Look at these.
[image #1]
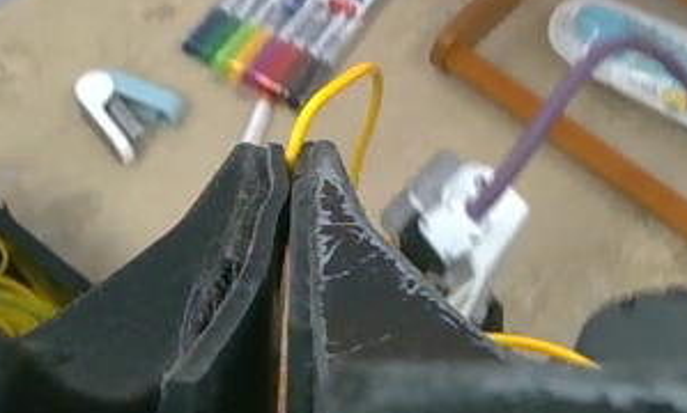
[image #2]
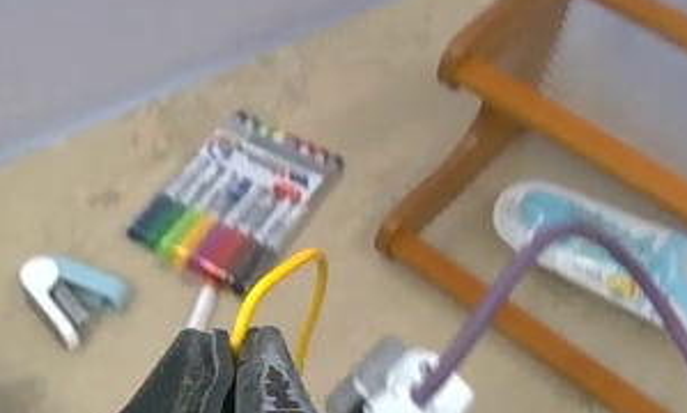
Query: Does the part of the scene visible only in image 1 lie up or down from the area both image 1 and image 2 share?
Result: down
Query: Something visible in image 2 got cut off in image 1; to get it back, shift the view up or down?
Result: up
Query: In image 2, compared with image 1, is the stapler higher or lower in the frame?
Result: lower
